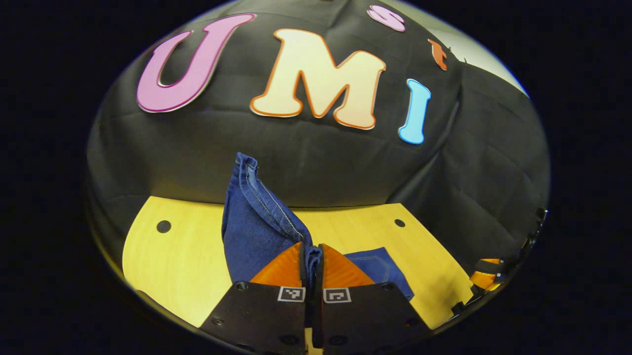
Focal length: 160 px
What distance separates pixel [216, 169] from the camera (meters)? 0.354 meters.
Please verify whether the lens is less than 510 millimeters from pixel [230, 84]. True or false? True.
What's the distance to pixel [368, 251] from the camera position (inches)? 16.3 inches.
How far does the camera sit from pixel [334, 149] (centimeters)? 42.1 centimeters.
